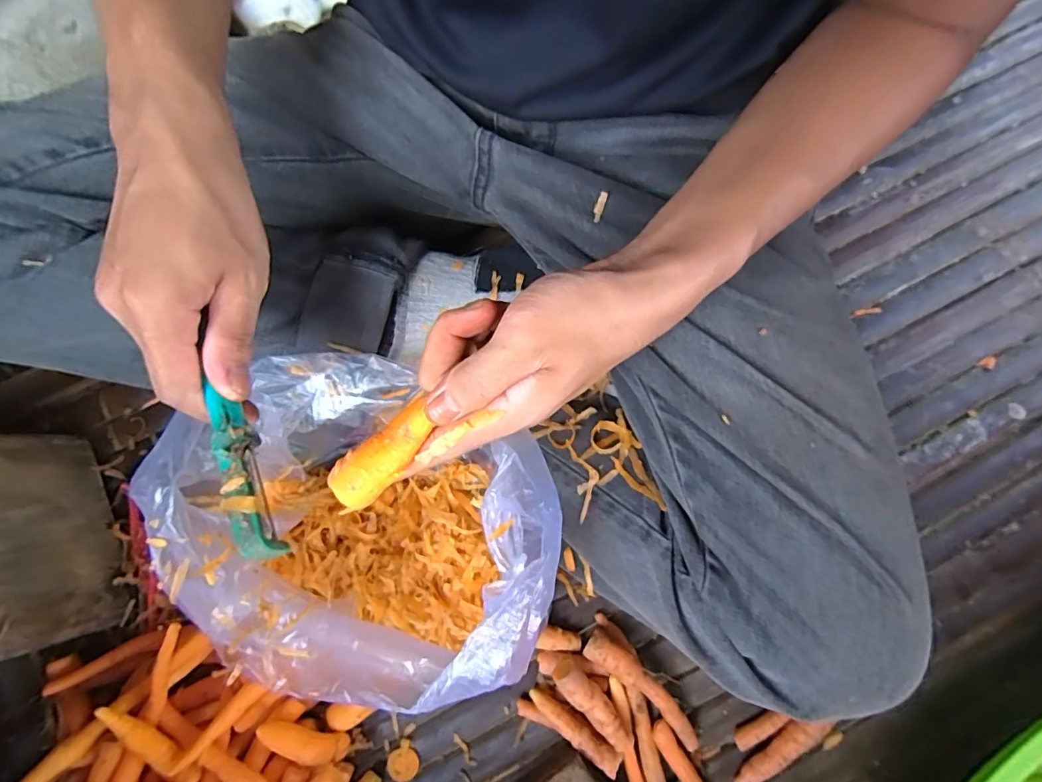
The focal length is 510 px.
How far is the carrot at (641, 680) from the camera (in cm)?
36.3
